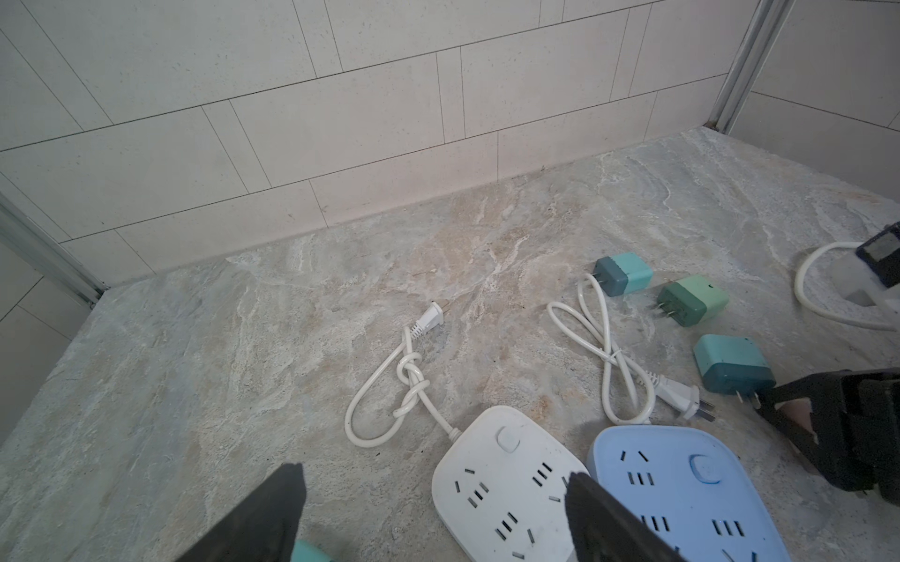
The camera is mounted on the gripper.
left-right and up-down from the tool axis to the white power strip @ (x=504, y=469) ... 5.4 cm to the right / 12.2 cm down
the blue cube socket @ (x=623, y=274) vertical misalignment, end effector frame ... 4.6 cm down
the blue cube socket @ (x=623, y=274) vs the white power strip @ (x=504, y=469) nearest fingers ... the white power strip
